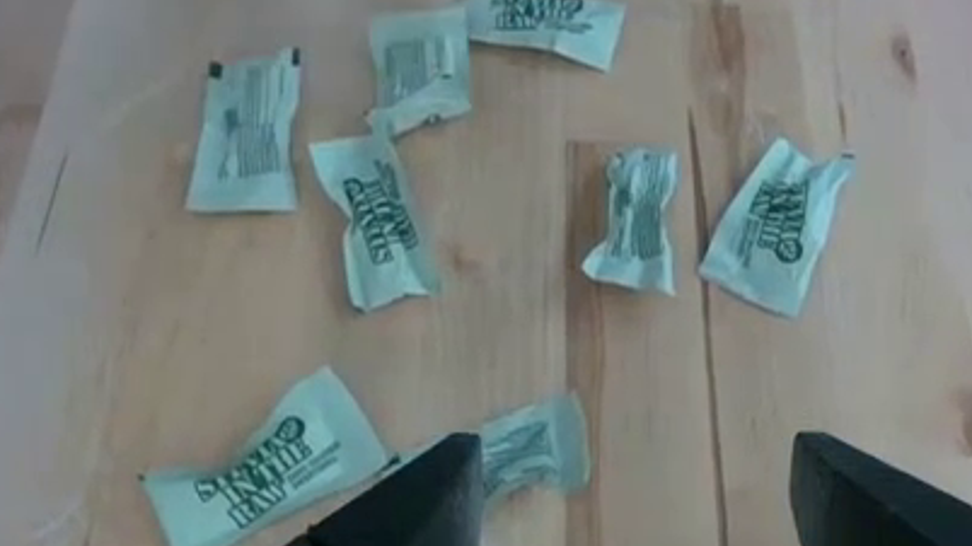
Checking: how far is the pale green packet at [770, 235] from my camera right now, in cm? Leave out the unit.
25.4
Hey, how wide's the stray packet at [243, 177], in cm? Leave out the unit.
3.1
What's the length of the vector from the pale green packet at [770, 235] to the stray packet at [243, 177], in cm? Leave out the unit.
17.2
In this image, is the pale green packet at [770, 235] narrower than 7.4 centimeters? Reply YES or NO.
YES
